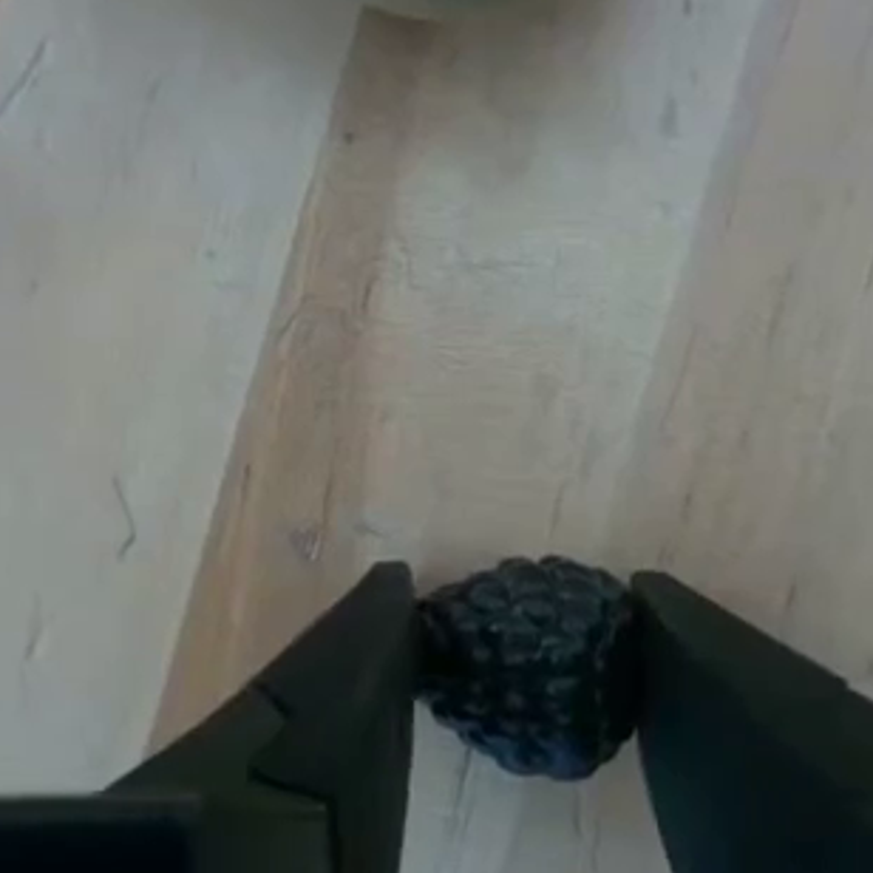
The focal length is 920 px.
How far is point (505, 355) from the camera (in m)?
0.109
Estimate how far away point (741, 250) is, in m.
0.107
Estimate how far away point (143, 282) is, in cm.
11.0
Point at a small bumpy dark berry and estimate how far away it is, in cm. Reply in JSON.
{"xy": [528, 664], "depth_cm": 9.3}
